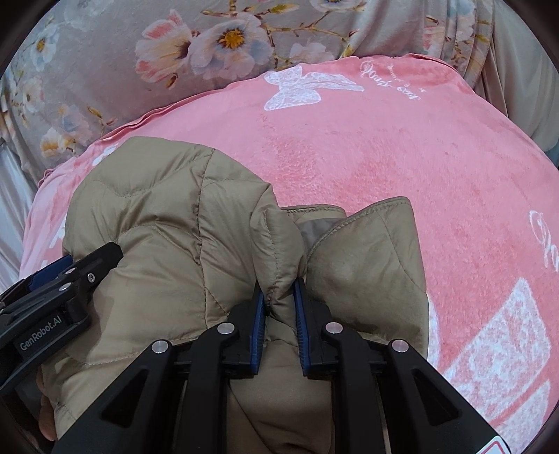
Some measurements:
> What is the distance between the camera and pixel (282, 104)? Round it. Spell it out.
Thirty-four centimetres
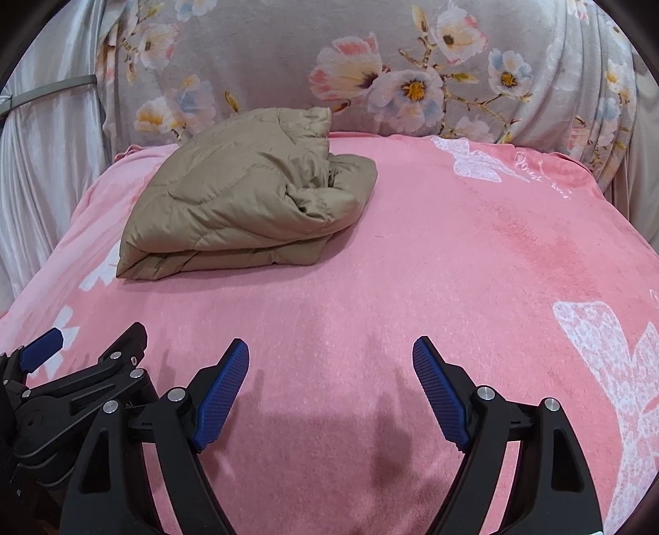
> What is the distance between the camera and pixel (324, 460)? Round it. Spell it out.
Eleven centimetres
